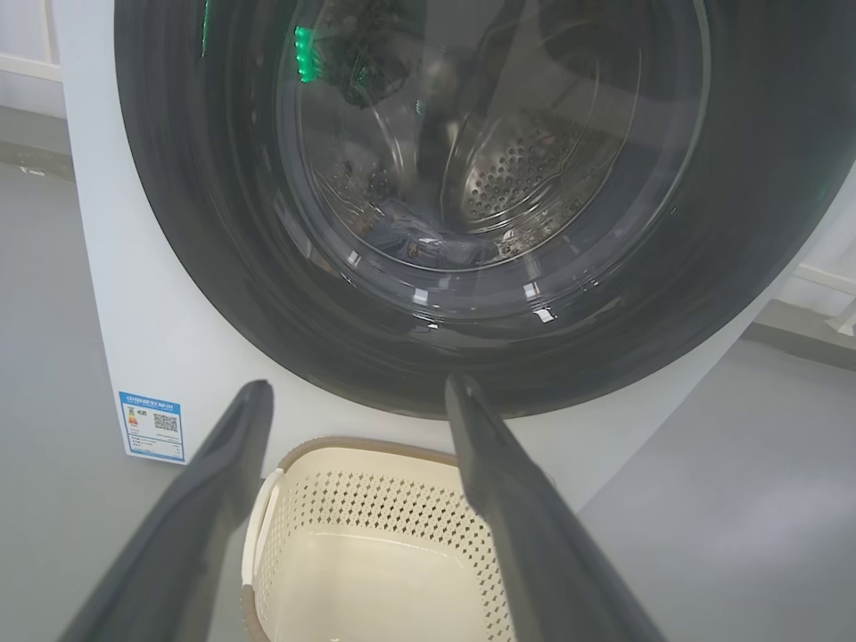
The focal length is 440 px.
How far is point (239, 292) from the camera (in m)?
0.360
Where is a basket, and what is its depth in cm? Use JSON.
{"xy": [369, 564], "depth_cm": 54.1}
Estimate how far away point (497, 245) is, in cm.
38.0
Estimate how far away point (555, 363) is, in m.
0.389
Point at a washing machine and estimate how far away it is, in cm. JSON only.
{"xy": [497, 190], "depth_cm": 35.3}
